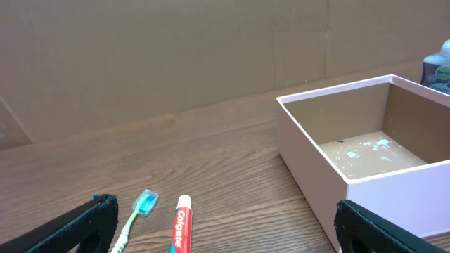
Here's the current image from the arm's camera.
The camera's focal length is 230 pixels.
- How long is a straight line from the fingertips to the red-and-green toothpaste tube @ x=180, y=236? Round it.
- 20 centimetres.
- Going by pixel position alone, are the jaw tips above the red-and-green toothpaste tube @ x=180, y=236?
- Yes.
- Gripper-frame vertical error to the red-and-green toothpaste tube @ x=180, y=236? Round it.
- 16 centimetres down.
